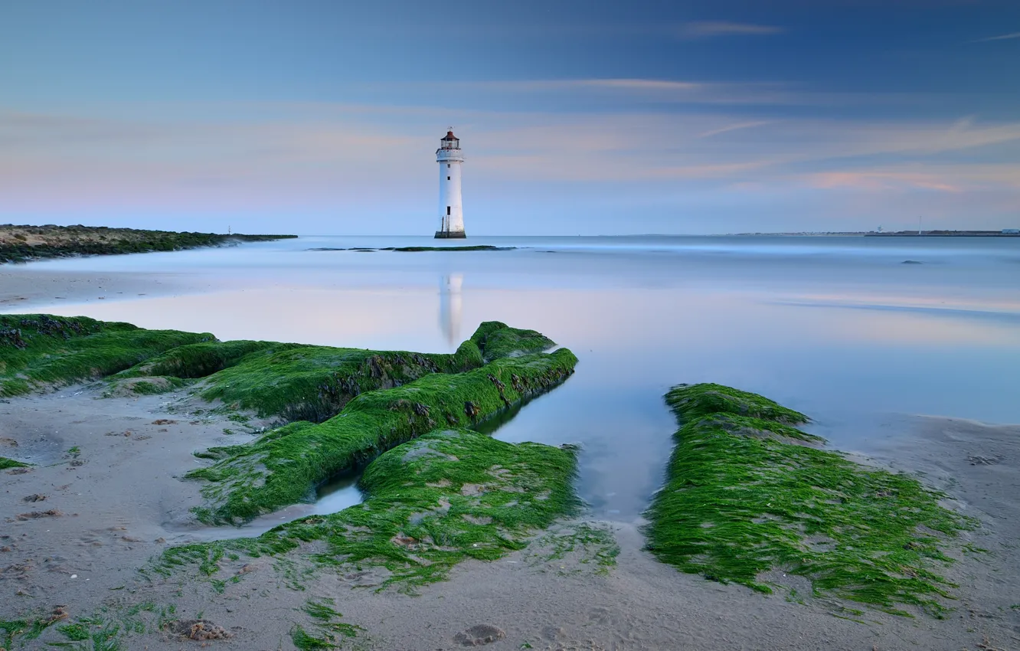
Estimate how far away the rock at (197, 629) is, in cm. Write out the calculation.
Endpoints: (165, 629), (225, 629)
Actual size ≈ 33.1 cm
Size in the image = 225 − 165 = 60 px
Focal length ≈ 650 px
Depth = focal length × actual size ÷ size in the image = 650 × 33.1 ÷ 60 = 358.6 cm
